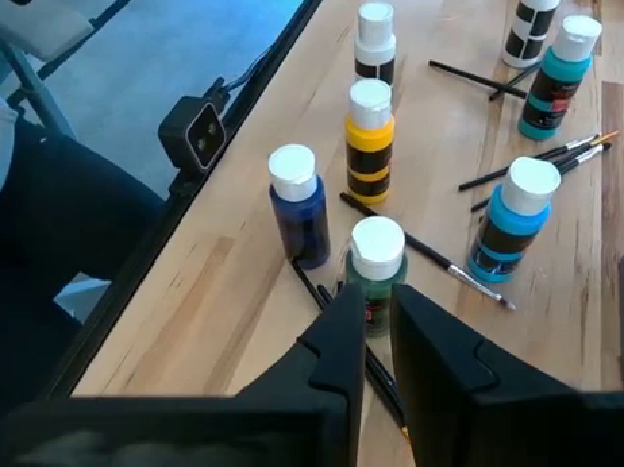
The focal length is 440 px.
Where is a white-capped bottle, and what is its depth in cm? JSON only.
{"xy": [528, 12], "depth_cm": 39.6}
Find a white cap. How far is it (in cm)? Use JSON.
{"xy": [376, 235], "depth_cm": 22.0}
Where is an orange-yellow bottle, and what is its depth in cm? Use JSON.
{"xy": [369, 123], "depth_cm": 28.5}
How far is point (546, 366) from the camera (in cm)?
27.6
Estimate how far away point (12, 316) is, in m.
0.622
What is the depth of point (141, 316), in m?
0.305
